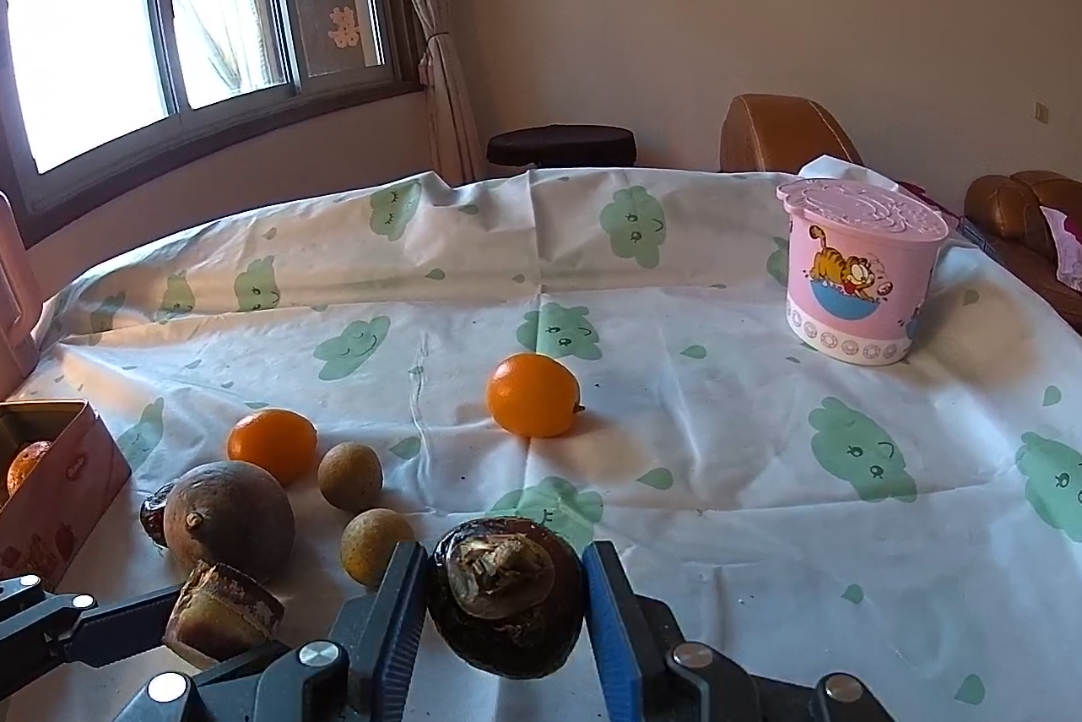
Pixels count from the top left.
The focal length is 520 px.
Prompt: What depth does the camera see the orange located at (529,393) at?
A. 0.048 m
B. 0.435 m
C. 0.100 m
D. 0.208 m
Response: D.

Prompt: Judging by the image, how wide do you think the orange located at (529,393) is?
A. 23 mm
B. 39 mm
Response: B.

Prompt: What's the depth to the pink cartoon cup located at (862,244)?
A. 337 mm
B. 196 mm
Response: B.

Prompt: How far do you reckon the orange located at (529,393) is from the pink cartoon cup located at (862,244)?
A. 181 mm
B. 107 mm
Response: A.

